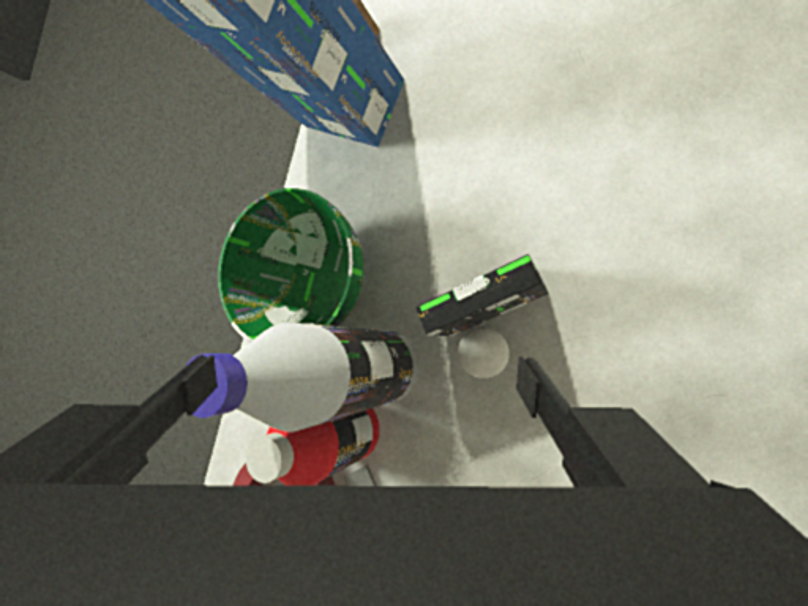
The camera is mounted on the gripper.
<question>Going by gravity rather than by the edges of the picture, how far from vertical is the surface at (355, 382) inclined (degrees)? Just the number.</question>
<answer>0</answer>
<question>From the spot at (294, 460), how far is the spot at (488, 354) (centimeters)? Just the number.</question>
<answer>16</answer>
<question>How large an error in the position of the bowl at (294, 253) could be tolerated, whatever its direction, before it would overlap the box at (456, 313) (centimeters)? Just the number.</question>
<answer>6</answer>
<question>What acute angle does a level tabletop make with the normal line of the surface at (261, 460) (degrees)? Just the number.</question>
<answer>90</answer>
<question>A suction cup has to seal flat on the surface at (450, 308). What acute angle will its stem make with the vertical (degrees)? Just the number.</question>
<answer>0</answer>
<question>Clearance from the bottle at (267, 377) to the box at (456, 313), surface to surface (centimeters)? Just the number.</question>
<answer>3</answer>
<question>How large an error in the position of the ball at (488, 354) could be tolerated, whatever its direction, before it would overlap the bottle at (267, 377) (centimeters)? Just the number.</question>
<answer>4</answer>
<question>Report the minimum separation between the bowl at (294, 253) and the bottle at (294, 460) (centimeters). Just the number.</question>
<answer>5</answer>
